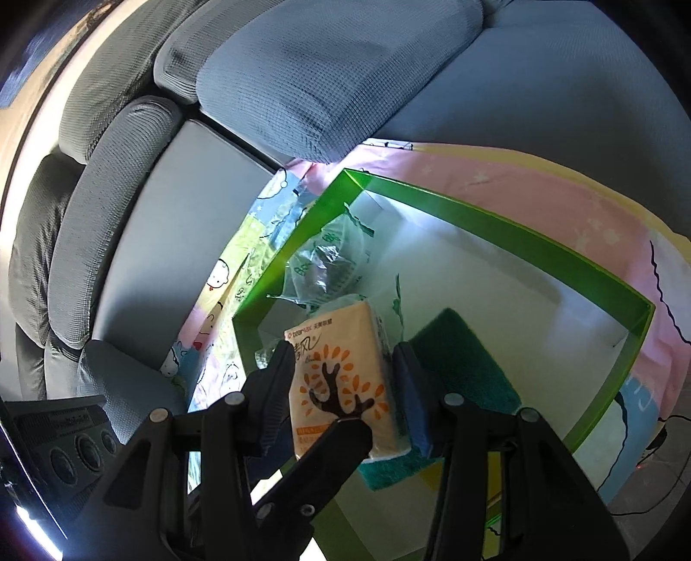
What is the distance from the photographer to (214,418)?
67 mm

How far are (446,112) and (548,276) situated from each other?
0.987 feet

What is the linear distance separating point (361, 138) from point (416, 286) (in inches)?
11.47

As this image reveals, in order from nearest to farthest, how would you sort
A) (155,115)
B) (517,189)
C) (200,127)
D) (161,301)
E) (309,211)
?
(517,189) → (309,211) → (155,115) → (200,127) → (161,301)

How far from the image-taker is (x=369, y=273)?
0.851 feet

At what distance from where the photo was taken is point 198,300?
55.0 centimetres

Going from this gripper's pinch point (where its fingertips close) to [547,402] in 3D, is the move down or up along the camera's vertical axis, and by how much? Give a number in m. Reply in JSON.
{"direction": "down", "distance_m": 0.034}

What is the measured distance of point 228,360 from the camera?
40.3 centimetres

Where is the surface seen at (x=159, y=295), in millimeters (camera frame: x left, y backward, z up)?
(451, -527, -34)

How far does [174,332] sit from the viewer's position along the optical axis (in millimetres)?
565

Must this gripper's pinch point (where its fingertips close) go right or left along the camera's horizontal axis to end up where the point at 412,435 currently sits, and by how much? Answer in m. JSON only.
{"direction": "right", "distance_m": 0.022}

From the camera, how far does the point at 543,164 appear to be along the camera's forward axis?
0.551 ft

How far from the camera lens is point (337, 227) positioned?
22.5 cm

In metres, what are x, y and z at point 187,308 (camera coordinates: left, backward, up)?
(0.383, -0.559, -0.066)

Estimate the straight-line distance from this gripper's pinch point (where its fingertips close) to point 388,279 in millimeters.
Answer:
123

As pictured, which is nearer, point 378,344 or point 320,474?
point 320,474

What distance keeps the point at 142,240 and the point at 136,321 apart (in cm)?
21.5

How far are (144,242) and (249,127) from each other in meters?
0.36

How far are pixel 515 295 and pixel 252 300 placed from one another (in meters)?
0.24

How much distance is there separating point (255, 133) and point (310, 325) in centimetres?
39.9

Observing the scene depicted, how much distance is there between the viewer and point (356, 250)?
0.770ft

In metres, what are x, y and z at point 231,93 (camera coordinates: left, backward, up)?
(0.189, -0.328, 0.311)

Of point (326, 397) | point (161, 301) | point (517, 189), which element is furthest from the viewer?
point (161, 301)

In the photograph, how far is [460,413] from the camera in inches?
2.72

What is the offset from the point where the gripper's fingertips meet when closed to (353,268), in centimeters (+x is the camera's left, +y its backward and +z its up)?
(-0.6, -10.9, 4.8)

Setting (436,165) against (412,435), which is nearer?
(412,435)

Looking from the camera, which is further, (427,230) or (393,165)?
(393,165)
